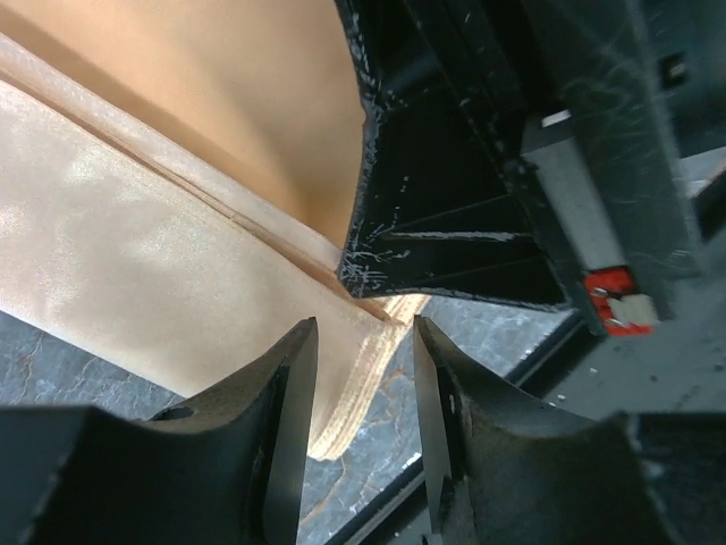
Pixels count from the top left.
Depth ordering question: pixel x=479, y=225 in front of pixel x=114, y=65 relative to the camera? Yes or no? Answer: Yes
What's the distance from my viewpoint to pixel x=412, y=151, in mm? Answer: 102 millimetres
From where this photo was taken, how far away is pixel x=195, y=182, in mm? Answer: 155 millimetres
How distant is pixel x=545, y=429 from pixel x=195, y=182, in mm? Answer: 137 millimetres
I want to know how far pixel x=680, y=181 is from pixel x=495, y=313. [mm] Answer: 144 millimetres
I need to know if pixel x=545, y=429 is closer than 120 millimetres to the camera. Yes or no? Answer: Yes
